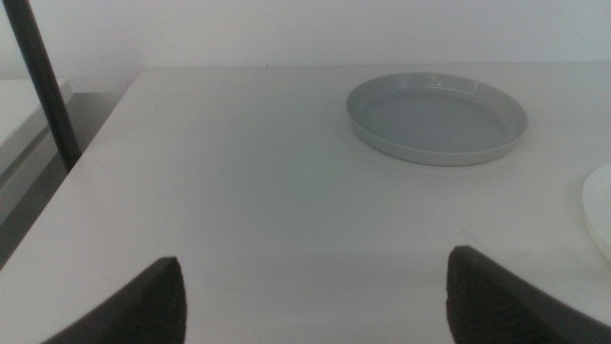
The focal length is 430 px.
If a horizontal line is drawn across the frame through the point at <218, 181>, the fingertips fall below it.
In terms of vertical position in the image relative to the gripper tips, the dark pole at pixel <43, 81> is further up.
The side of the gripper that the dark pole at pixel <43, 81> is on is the left.
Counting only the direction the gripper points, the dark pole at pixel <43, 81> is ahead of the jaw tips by 304mm.
